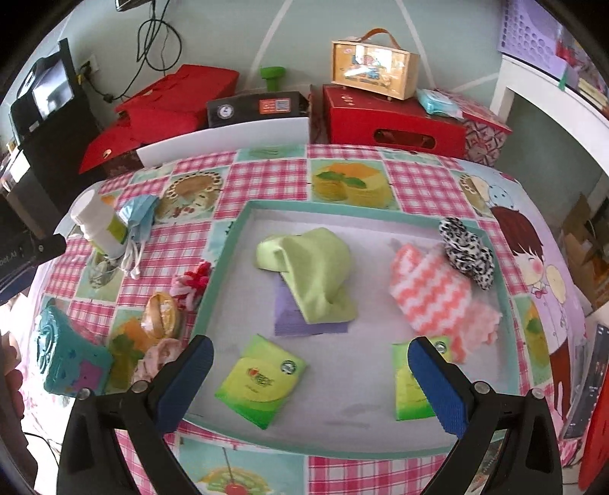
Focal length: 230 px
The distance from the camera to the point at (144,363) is 6.4 in.
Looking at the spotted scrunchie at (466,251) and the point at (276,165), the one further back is the point at (276,165).
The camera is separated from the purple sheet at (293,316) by 7.5 in.
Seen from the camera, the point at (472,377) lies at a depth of 6.4 in.
